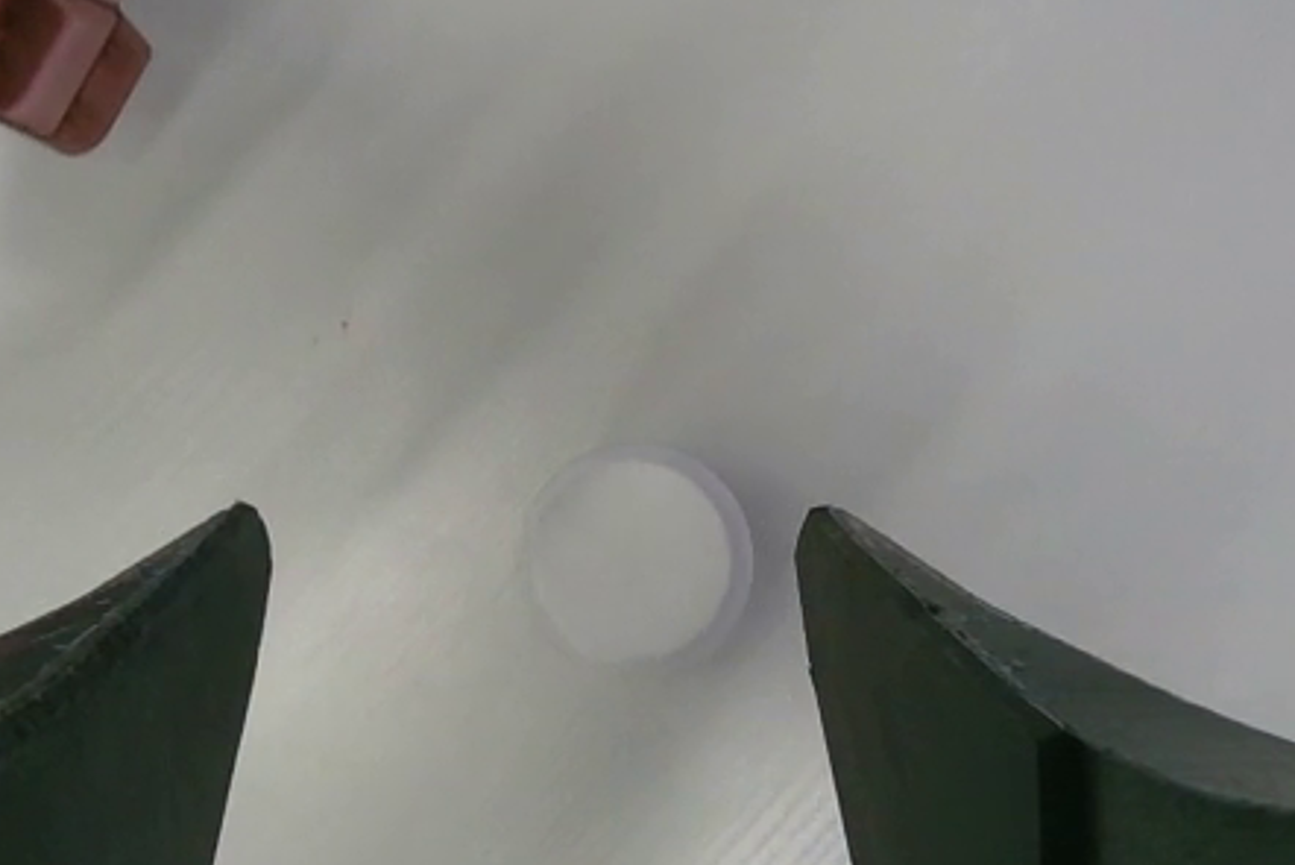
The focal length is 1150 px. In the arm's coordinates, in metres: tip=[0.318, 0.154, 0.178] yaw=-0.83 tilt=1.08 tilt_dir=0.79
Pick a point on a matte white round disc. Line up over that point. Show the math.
Matte white round disc: pixel (637, 546)
Going straight down, the gripper lands at: (572, 562)
Gap right in the picture ≈ 0.013 m
Gap up in the picture ≈ 0.003 m
Picture right, in the arm's axes = (cos(yaw), sin(yaw)) = (cos(-0.83), sin(-0.83)) = (0.675, -0.738)
Picture up, in the arm's axes = (-sin(yaw), cos(yaw)) = (0.738, 0.675)
Move = gap right × picture right + gap up × picture up = 0.013 × (0.675, -0.738) + 0.003 × (0.738, 0.675) = (0.011, -0.008) m
New position = tip + move = (0.318, 0.154) + (0.011, -0.008) = (0.329, 0.146) m
Length of the move = √(0.011² + (-0.008)²) = 0.014 m
Lined up before moving (within 0.02 m)? 0.014 < 0.02, so yes
